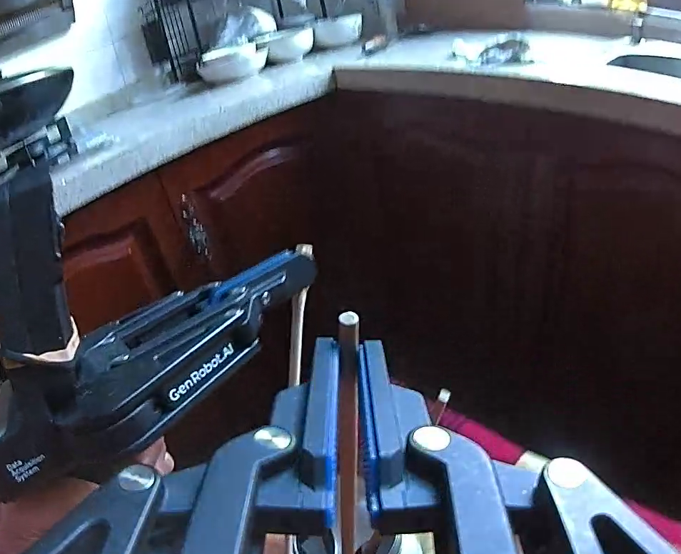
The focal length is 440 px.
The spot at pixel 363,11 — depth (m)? 1.086 metres.
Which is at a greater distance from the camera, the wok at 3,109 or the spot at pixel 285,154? The spot at pixel 285,154.
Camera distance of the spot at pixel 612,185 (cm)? 51.8 centimetres.
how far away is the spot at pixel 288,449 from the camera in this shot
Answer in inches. 3.1 inches.
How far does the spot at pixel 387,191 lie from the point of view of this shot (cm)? 86.6 centimetres.
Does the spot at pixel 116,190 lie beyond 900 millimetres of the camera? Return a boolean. False
